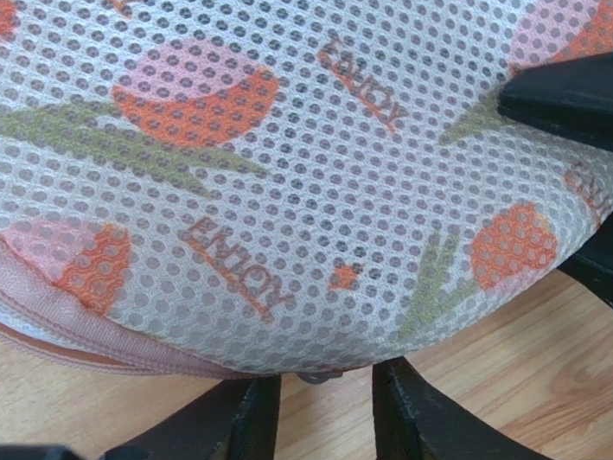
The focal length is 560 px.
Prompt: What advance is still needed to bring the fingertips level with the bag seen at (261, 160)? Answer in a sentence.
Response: Counting only the direction the gripper points, the bag seen at (261, 160) is ahead of the jaw tips by 0.2 in.

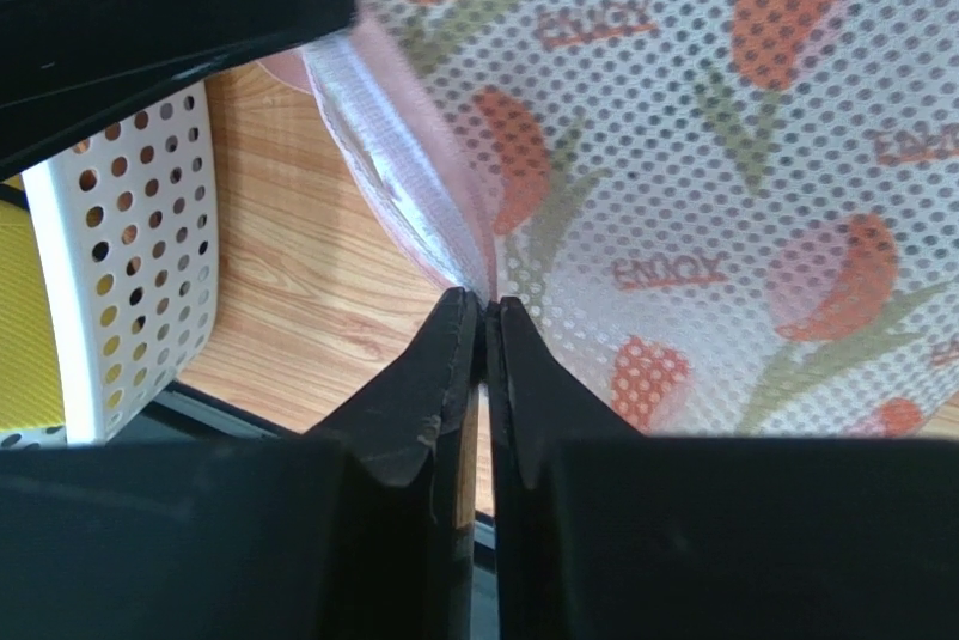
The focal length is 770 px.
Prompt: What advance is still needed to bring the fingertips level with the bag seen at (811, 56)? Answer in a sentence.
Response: Counting only the direction the gripper points, the bag seen at (811, 56) is ahead of the jaw tips by 1.0 in.

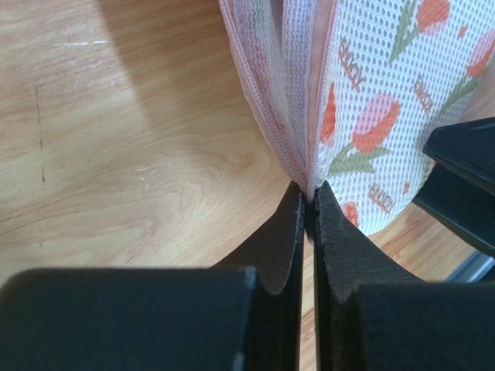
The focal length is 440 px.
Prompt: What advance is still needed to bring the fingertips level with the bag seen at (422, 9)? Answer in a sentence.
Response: Counting only the direction the gripper points, the bag seen at (422, 9) is ahead of the jaw tips by 2.6 in.

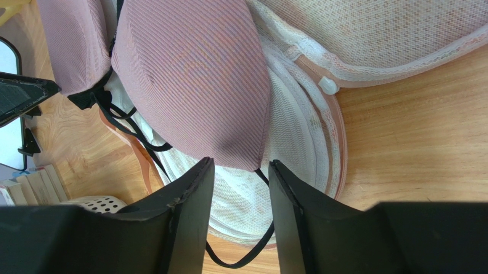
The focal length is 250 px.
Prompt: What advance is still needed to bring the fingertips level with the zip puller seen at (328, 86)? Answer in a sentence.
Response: Counting only the direction the gripper points, the zip puller seen at (328, 86) is ahead of the jaw tips by 0.7 in.

